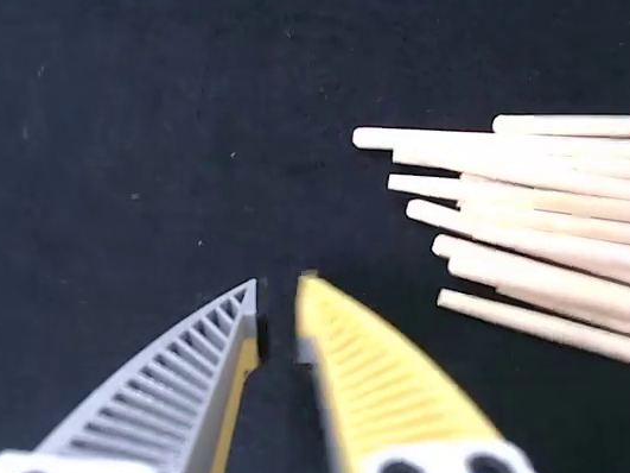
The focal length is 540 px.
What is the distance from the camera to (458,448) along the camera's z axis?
7.8 centimetres

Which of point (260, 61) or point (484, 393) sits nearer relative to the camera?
point (484, 393)

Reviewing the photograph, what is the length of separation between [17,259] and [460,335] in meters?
0.127

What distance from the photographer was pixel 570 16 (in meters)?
0.161

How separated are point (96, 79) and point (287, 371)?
107mm

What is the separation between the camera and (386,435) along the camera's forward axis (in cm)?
8.4

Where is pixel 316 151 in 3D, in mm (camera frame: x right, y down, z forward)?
(0, -25, 157)

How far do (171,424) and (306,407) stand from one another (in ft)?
0.211

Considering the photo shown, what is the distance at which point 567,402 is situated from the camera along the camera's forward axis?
142 mm

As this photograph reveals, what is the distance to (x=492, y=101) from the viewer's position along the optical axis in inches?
6.18

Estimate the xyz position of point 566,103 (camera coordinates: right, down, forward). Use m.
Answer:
(0.071, -0.038, 0.156)

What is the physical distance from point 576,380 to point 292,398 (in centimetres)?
7.3

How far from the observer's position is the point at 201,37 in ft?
0.547

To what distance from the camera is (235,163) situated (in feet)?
0.517

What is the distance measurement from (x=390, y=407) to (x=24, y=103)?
146mm

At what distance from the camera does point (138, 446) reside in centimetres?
8.1

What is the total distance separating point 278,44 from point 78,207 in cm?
7.8

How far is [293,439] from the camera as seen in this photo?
0.143m

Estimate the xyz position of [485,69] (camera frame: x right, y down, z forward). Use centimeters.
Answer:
(5.0, -4.9, 15.9)

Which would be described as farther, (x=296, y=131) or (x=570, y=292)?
(x=296, y=131)

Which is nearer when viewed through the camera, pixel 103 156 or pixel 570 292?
pixel 570 292
